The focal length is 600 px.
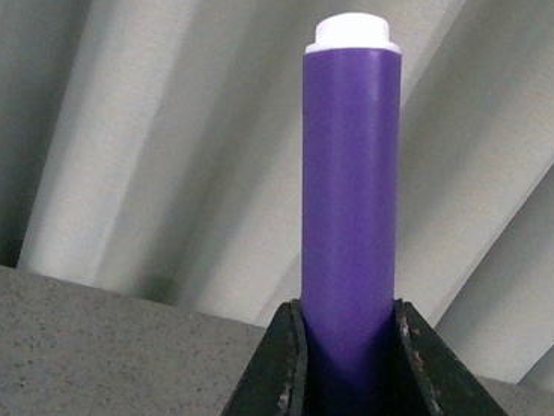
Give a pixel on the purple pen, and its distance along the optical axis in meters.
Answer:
[351,175], 0.088 meters

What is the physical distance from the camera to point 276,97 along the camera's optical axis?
416 mm

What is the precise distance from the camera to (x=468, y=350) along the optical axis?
553 millimetres

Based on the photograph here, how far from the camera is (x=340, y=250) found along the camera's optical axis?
8.9cm

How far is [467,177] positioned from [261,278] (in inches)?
6.58

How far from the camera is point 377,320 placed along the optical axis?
0.089 m

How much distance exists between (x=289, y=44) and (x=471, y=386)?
13.89 inches

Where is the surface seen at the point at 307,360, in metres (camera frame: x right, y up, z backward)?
(0.004, -0.021, -0.082)

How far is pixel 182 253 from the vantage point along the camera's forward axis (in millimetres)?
476

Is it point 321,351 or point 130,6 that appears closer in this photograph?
point 321,351

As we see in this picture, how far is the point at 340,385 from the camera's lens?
0.291ft

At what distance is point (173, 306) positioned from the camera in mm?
449

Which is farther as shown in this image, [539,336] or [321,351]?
[539,336]

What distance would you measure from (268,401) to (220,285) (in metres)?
0.392

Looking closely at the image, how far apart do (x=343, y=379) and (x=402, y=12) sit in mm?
305

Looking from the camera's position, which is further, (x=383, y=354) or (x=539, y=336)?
(x=539, y=336)

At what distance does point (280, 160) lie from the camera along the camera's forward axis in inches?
16.41

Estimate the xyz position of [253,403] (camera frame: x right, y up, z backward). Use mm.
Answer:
(-3, -24, -74)
